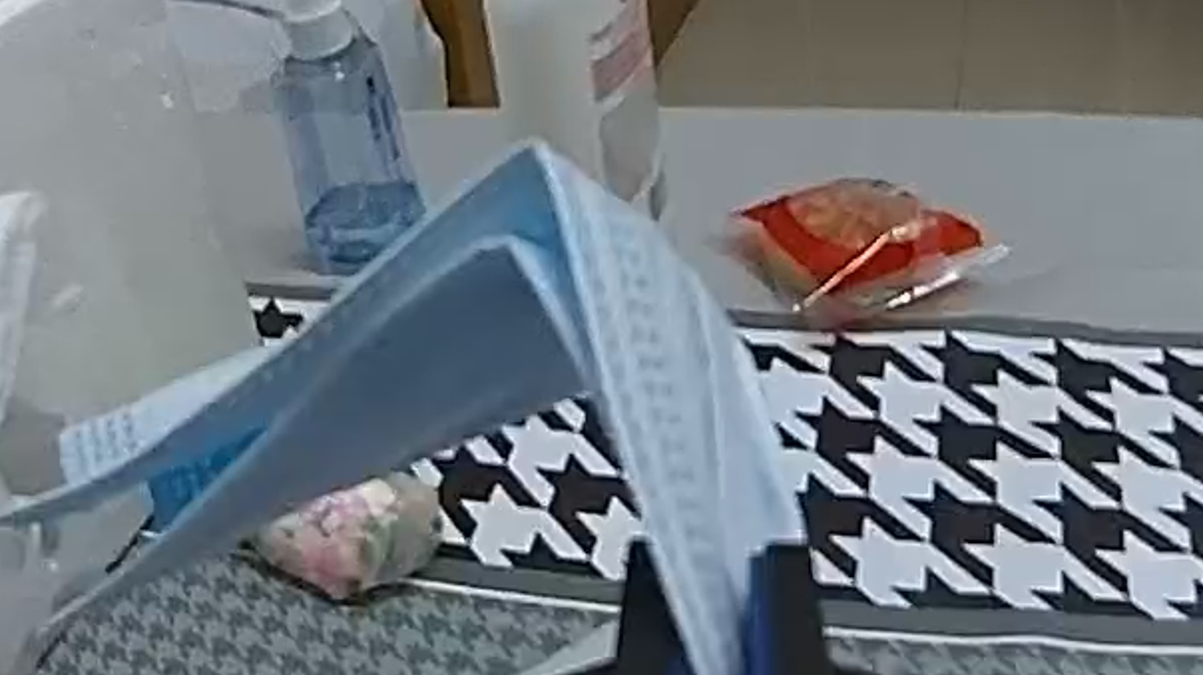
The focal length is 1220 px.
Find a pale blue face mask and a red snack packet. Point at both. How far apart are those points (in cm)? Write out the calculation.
Pale blue face mask: at (496, 341), depth: about 12.8 cm
Red snack packet: at (865, 241), depth: about 40.6 cm
Gap in the image plane: about 7.5 cm
Depth gap = 40.6 - 12.8 = 27.8 cm
Total distance = sqrt(gap in the image plane^2 + depth gap^2) = sqrt(7.5^2 + 27.8^2) = 28.8 cm
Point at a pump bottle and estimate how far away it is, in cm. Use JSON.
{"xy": [570, 22], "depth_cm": 36.3}
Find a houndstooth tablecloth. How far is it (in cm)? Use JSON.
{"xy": [1114, 441], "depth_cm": 34.6}
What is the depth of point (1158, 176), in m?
0.472
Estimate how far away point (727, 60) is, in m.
2.467
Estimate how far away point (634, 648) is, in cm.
9.9
